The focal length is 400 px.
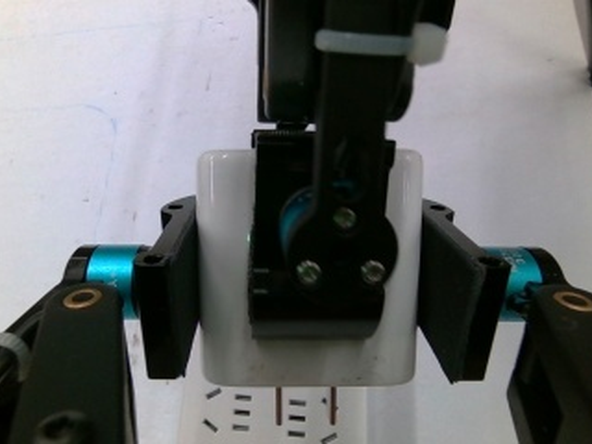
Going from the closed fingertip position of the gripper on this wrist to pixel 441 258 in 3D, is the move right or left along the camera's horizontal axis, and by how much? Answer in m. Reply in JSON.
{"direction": "right", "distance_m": 0.029}

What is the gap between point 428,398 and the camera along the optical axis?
0.20 m

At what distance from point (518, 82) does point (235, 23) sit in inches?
7.64

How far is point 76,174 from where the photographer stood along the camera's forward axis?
0.27 meters

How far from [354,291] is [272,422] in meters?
0.13

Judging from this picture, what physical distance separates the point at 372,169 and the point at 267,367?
51 mm

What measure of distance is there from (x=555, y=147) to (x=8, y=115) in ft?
1.22

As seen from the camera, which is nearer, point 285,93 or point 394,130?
point 285,93

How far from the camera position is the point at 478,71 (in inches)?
10.18

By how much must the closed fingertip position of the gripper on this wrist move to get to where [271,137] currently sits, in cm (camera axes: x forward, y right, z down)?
(-3.8, -0.6, -2.3)

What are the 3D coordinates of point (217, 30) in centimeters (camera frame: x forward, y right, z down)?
(29.2, -5.9, -14.2)

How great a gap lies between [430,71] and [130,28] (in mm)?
225

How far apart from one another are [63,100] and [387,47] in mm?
299

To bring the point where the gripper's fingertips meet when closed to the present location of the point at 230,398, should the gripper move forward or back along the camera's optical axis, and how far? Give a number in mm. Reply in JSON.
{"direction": "forward", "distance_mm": 70}

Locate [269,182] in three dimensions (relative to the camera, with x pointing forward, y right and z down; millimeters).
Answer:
(76, -5, -8)

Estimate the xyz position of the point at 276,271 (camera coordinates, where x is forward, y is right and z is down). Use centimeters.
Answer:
(7.9, -0.4, 1.0)

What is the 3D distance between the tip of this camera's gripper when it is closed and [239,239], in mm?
32

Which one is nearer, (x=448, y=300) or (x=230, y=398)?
(x=448, y=300)

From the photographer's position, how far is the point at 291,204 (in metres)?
0.08

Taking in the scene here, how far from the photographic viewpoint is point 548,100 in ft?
0.81

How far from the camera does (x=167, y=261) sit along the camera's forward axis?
0.07 m

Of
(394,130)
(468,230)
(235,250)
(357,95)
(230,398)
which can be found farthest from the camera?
(394,130)

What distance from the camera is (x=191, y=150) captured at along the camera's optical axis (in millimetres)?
261

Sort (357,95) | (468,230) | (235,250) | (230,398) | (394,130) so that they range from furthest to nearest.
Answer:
1. (394,130)
2. (468,230)
3. (230,398)
4. (235,250)
5. (357,95)

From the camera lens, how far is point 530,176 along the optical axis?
0.765ft

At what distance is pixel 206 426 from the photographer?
18.1 cm

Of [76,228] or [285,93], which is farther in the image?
[76,228]
